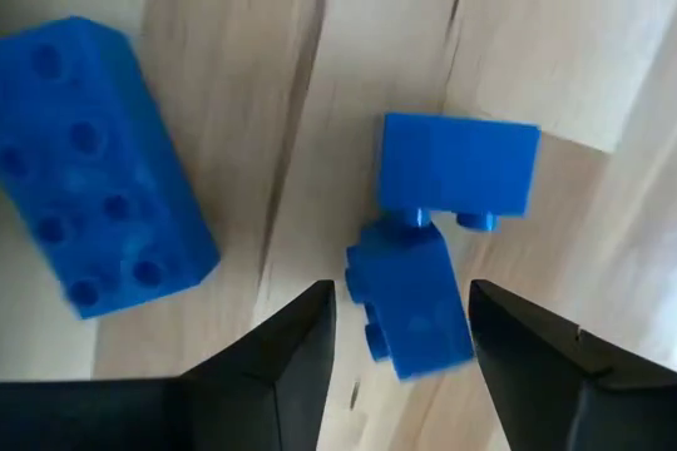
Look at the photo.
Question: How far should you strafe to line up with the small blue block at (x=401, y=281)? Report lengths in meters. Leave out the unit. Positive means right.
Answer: -0.003

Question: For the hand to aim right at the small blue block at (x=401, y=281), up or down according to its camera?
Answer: up

